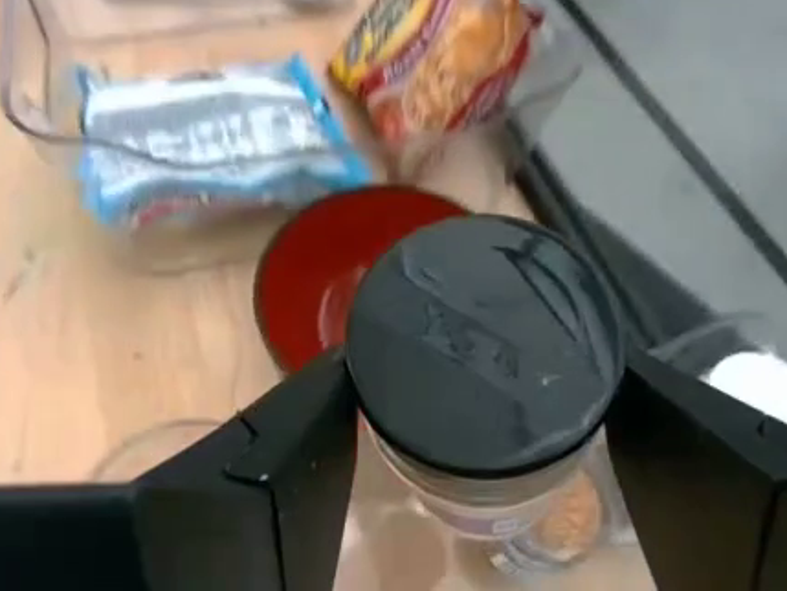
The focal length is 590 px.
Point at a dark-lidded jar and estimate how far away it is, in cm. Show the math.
Position in the image: (483, 325)
Endpoints: (370, 273), (585, 449)
Size in pixels = sqrt((585 - 370)**2 + (449 - 273)**2) = 278 px
Actual size ~ 4.3 cm
Distance from the camera = focal length * actual size / size in pixels = 590 * 4.3 / 278 = 9.1 cm
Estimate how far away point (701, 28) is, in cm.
208.0
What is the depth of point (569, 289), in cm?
9.3
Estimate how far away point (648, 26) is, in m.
2.028
